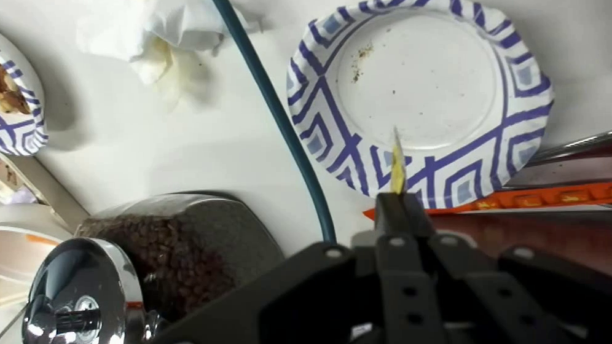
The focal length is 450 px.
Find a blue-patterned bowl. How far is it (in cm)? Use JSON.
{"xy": [415, 62], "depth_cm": 27.8}
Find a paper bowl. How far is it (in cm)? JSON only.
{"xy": [5, 246], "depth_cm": 56.2}
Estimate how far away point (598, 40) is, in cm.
23.7
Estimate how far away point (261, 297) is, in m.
0.103
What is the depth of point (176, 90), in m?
0.336
